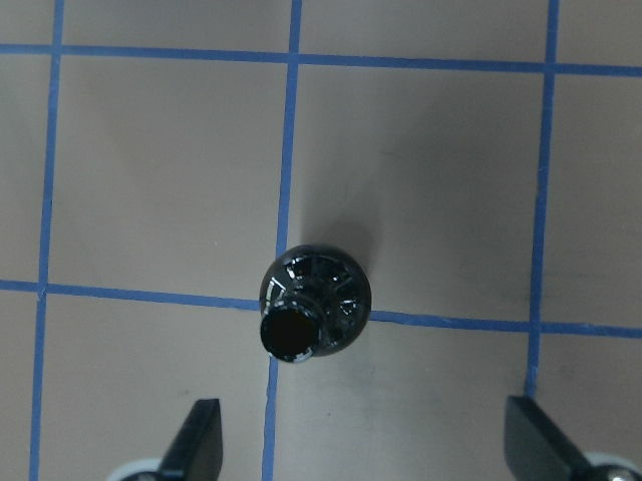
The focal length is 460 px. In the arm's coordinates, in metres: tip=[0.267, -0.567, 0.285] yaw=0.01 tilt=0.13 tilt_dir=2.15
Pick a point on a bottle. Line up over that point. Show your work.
Bottle: pixel (297, 328)
Going straight down, the gripper lands at: (358, 336)
Offset right in the picture ≈ -0.026 m
Offset up in the picture ≈ 0.021 m
Picture right, in the arm's axes = (cos(yaw), sin(yaw)) = (cos(0.01), sin(0.01)) = (1.000, 0.010)
Picture up, in the arm's axes = (-sin(yaw), cos(yaw)) = (-0.010, 1.000)
Move = offset right × picture right + offset up × picture up = -0.026 × (1.000, 0.010) + 0.021 × (-0.010, 1.000) = (-0.026, 0.021) m
Goal = tip + move = (0.267, -0.567) + (-0.026, 0.021) = (0.241, -0.546) m
Distance to move = √((-0.026)² + 0.021²) = 0.033 m
Already lined up (within 0.02 m)? 0.033 ≥ 0.02, so no
